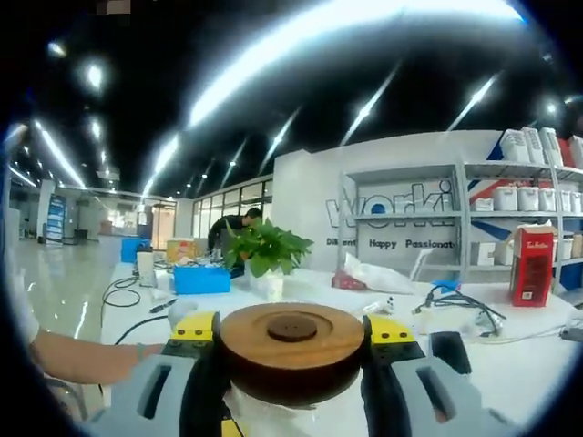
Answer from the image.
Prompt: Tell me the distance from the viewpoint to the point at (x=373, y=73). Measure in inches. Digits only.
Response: 66.0

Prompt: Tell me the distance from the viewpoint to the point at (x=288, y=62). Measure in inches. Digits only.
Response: 64.7

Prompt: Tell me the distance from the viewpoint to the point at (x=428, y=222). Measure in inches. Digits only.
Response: 85.3

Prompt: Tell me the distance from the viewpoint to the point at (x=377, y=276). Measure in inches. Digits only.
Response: 30.3

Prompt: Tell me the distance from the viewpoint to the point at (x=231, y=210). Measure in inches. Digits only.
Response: 220.4

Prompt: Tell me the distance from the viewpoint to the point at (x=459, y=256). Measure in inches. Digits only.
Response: 65.3

